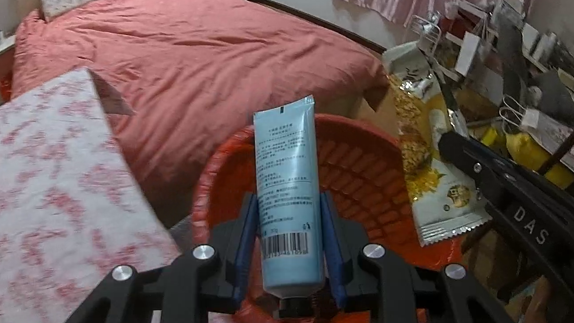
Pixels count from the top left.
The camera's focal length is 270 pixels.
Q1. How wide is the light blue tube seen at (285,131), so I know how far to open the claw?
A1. 2.6 cm

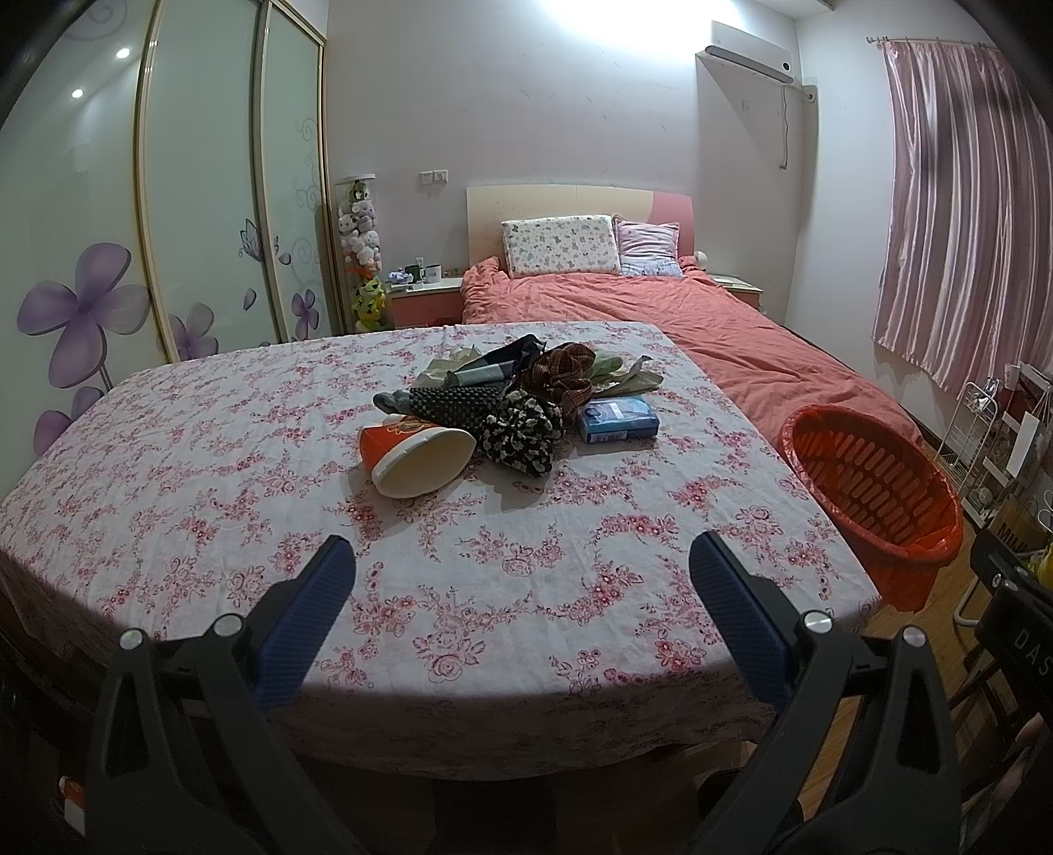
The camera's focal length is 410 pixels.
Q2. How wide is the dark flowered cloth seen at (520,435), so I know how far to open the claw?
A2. 6.3 cm

